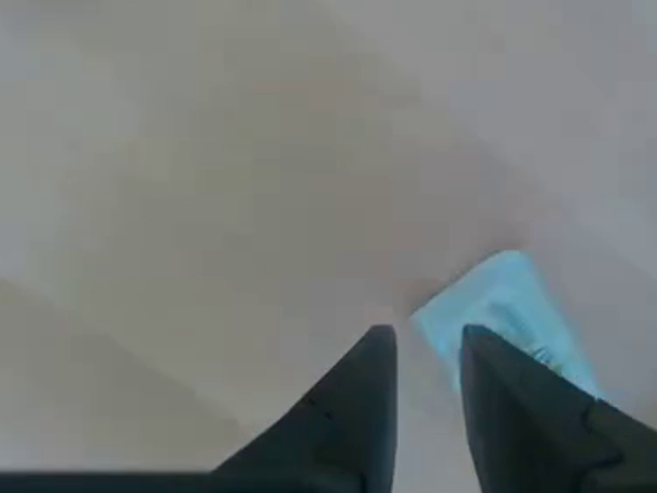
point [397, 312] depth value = 144 millimeters
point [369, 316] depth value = 144 millimeters
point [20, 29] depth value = 126 millimeters
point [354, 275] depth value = 141 millimeters
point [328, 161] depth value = 135 millimeters
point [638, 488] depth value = 44 millimeters
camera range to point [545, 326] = 145 millimeters
